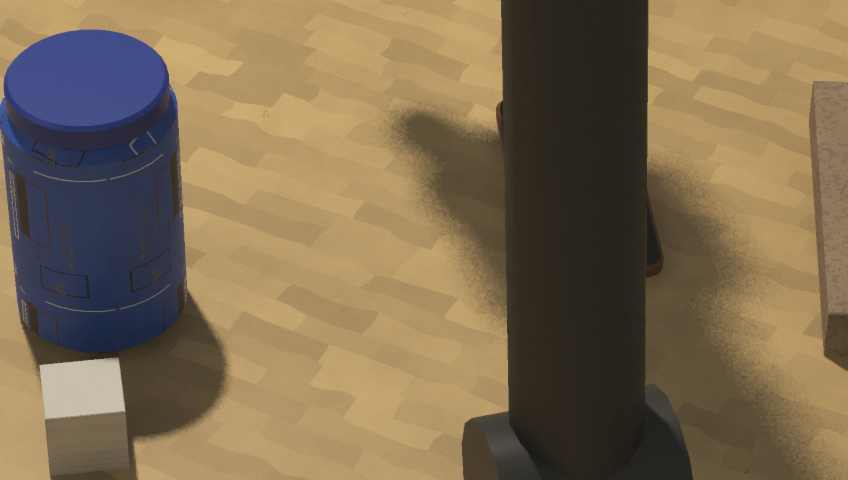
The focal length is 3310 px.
**Next: pixel <450, 232> or pixel <628, 399>, which is closer to the camera?**
pixel <628, 399>

**Kindly provide the distance between the block located at <84, 416> and pixel <628, 399>. Say it as you would aloud.**
thirty-two centimetres

**How far away from the viewer does the block located at <84, 416> sit? Say it as you would aloud.**
one hundred fifty-eight centimetres

**Please report the distance between the lens and the jar located at <94, 190>. Say it as you would aloud.**
one hundred sixty centimetres

